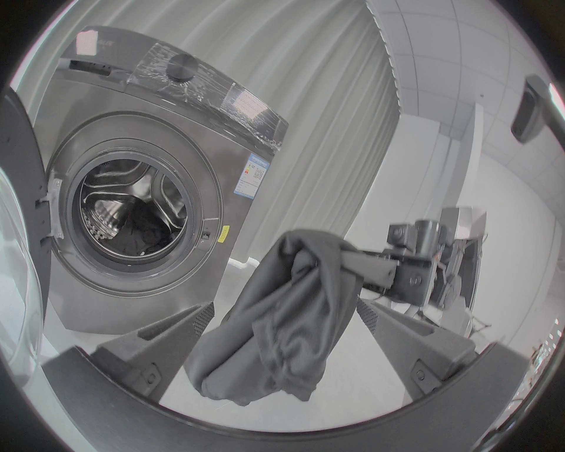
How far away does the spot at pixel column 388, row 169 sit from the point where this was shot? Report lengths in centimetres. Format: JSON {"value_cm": 207.6}
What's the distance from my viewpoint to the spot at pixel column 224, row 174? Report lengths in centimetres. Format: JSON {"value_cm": 33.6}
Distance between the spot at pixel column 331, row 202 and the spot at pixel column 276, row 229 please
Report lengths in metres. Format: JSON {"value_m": 0.733}
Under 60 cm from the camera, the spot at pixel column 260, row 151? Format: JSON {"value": true}
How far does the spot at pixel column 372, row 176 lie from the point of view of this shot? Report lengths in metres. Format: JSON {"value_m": 2.074}
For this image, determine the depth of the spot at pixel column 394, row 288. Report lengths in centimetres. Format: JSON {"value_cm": 12.9}
